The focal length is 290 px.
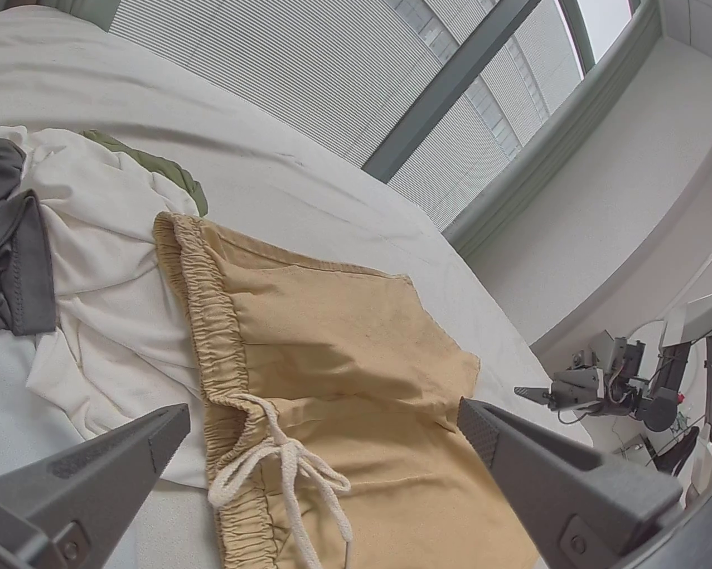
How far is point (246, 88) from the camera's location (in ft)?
3.080

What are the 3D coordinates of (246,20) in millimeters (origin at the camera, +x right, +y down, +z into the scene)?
(-373, -964, 754)

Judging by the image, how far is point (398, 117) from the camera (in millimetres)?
1349

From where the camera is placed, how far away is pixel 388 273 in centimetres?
56.1

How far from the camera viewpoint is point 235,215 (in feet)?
1.115

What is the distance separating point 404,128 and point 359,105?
27.5cm

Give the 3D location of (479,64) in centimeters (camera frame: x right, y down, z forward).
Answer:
(62.8, -103.5, 112.4)

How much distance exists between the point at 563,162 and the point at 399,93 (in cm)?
138.2

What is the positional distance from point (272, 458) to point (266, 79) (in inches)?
49.37

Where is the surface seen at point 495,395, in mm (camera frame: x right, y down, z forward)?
(259, 205, 498)

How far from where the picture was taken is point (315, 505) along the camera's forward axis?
16.3 cm

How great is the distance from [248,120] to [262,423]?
30.21 inches

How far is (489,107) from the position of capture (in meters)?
1.380

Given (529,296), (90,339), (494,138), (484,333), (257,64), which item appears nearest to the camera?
(90,339)

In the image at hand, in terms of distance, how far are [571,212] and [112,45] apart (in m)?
2.498

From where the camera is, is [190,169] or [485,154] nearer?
[190,169]

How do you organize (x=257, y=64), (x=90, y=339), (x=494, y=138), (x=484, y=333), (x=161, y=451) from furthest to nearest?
1. (x=494, y=138)
2. (x=257, y=64)
3. (x=484, y=333)
4. (x=90, y=339)
5. (x=161, y=451)

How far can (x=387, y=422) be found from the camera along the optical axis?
26.5 centimetres

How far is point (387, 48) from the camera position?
41.50 inches

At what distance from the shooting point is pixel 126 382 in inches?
4.99

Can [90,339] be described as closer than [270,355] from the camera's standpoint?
Yes

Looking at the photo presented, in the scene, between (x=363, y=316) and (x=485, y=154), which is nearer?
(x=363, y=316)

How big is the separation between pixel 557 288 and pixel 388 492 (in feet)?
6.715
